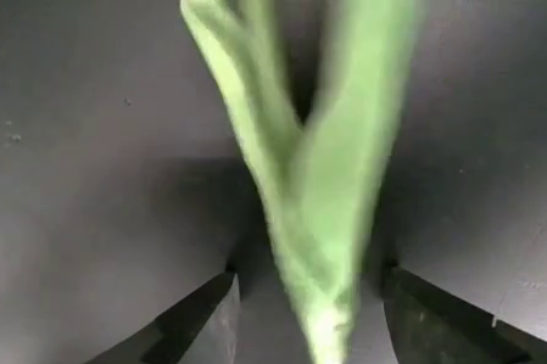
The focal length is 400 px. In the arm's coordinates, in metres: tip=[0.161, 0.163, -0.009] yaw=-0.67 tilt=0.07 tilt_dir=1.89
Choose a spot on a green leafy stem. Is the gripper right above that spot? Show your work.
Green leafy stem: pixel (311, 206)
Going straight down, the gripper lands at: (321, 286)
Error right in the picture: about -0.004 m
Error up in the picture: about 0.024 m
Picture right, in the arm's axes = (cos(yaw), sin(yaw)) = (cos(-0.67), sin(-0.67)) = (0.784, -0.621)
Picture up, in the arm's axes = (-sin(yaw), cos(yaw)) = (0.621, 0.784)
Move = error right * picture right + error up * picture up = -0.004 * (0.784, -0.621) + 0.024 * (0.621, 0.784) = (0.012, 0.021) m
New position = tip + move = (0.161, 0.163) + (0.012, 0.021) = (0.173, 0.184) m
Length of the move = sqrt(0.012^2 + 0.021^2) = 0.024 m
Lined up (within 0.02 m)? 0.024 >= 0.02, so no
